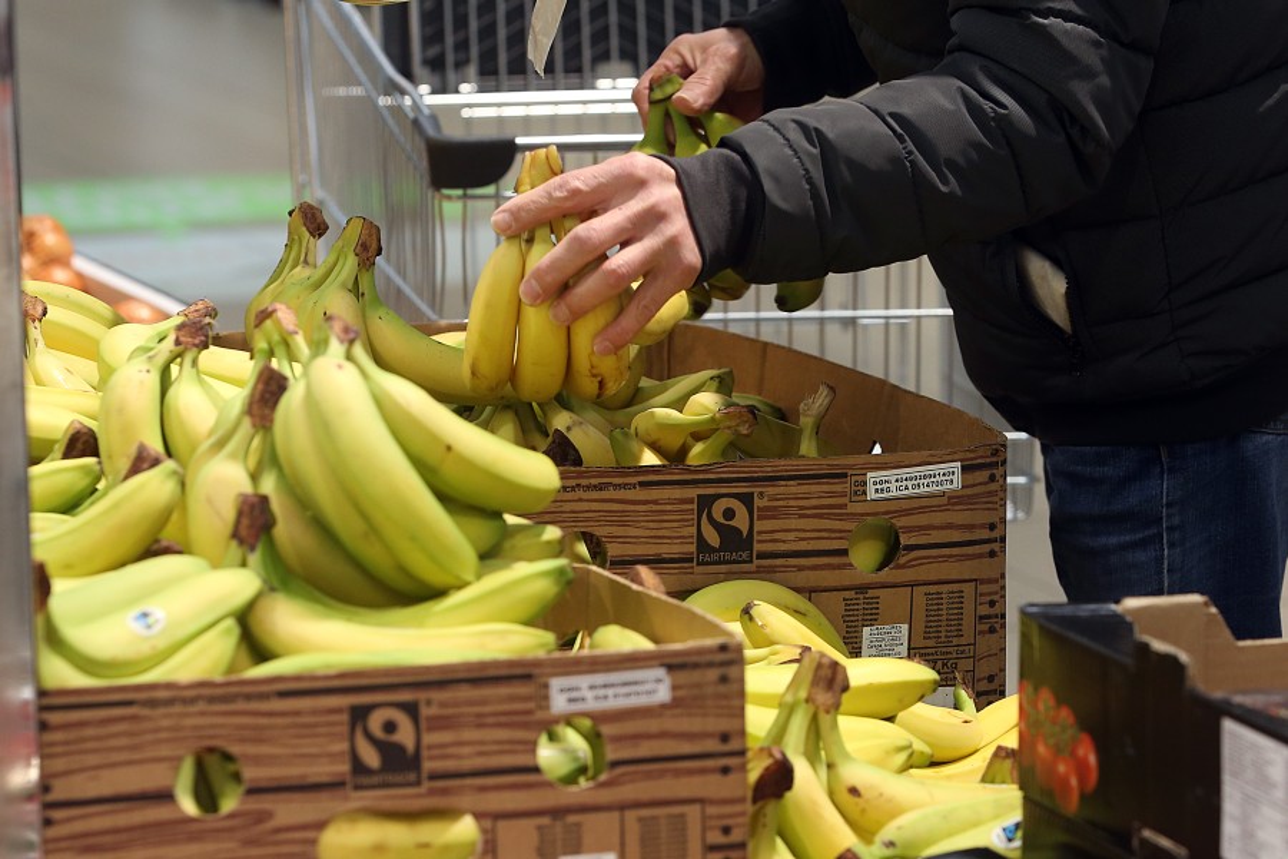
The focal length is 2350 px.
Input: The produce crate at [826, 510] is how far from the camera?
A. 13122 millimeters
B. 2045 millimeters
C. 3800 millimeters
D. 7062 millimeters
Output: B
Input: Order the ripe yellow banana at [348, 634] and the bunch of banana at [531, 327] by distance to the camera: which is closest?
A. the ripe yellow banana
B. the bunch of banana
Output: A
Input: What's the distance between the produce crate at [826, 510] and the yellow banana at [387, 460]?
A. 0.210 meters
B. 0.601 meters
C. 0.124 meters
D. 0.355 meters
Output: B
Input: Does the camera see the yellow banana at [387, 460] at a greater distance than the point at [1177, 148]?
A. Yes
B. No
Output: B
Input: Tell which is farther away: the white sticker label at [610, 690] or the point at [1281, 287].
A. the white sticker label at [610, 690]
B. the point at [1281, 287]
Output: B
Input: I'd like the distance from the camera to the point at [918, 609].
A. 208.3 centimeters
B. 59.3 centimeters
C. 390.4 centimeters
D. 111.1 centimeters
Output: A
